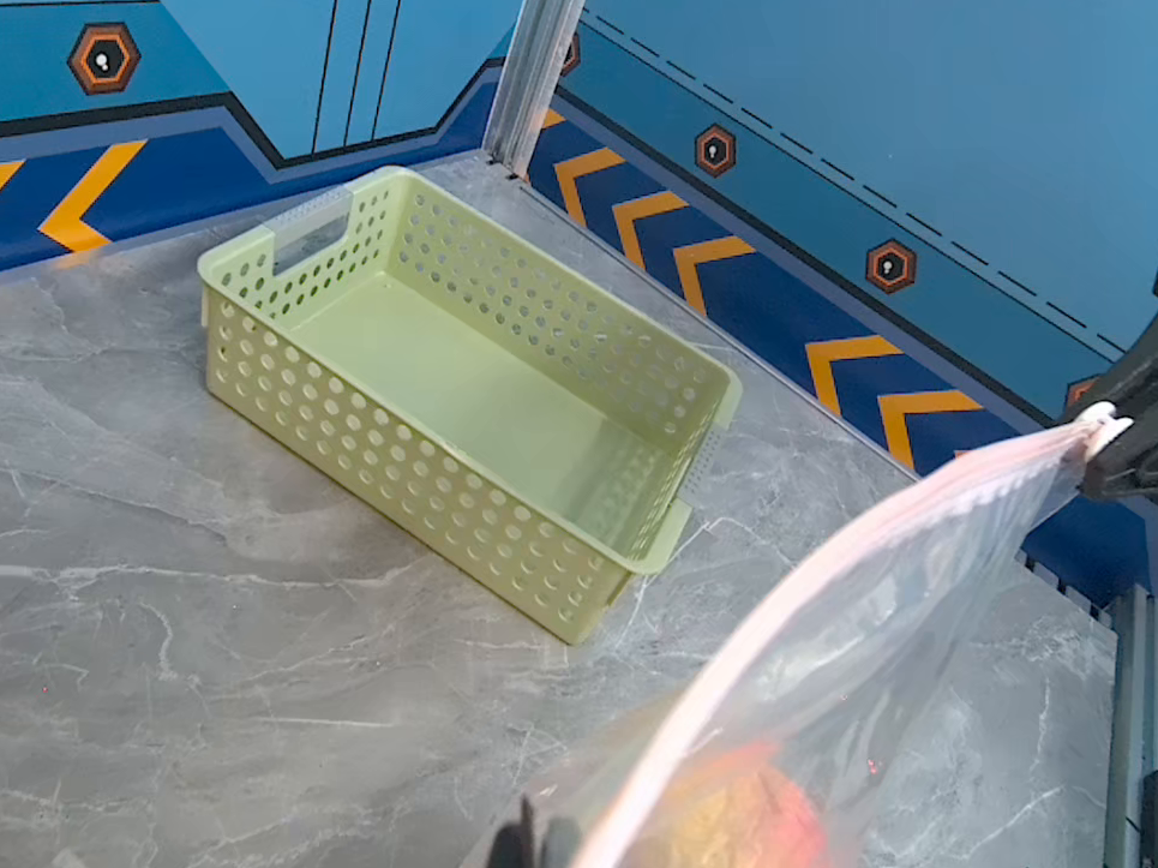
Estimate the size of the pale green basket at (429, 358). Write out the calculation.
Actual size ≈ 29.9 cm
Edge pixels: (253, 228), (683, 531)
Apparent size = sqrt((683 - 253)^2 + (531 - 228)^2) = 526 px
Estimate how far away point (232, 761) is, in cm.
35.3
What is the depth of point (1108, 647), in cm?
63.1
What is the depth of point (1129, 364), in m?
0.237
